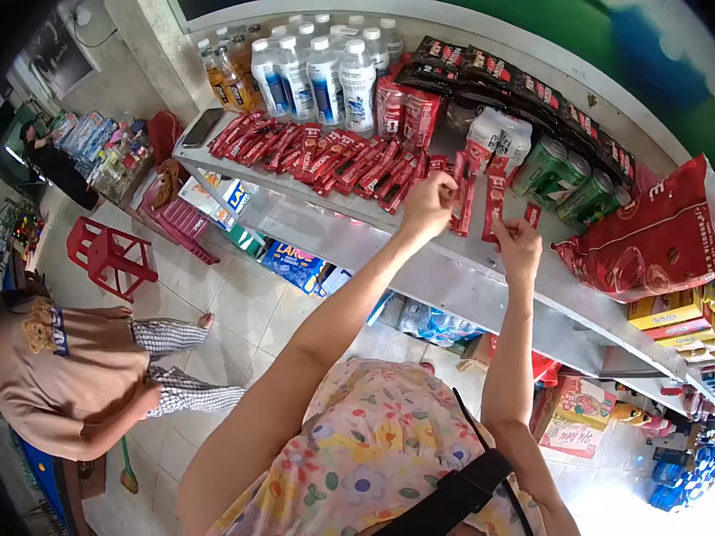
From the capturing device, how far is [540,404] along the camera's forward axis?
1065 mm

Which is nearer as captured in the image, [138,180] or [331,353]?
[331,353]

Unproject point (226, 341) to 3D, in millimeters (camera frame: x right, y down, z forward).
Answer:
(-792, 425, 1470)

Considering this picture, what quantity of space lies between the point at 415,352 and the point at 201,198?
1208mm

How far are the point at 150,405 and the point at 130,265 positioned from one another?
143.3cm

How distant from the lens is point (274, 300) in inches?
57.28

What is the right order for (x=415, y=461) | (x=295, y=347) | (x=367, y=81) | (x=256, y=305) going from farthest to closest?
(x=256, y=305), (x=367, y=81), (x=295, y=347), (x=415, y=461)

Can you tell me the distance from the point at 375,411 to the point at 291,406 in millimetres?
89

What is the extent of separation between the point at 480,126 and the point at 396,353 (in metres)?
1.156

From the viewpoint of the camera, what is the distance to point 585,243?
38.3cm

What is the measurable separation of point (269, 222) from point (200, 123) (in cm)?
44.2

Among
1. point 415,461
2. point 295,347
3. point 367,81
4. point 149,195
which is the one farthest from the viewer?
point 149,195

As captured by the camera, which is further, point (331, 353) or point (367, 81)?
point (367, 81)

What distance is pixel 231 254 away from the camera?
5.052 feet

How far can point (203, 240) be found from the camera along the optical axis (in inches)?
59.17

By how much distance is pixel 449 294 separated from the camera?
858mm

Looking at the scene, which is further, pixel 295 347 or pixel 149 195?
pixel 149 195

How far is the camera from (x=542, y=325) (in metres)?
0.818

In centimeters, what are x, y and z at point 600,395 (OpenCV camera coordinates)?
(128.7, 65.4, 89.9)

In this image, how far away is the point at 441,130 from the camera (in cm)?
54.6

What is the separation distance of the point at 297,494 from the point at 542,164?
54.8 cm

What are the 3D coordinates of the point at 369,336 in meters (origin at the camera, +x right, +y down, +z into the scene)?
(0.059, 0.339, 1.340)

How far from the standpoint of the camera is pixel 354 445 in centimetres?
19.2
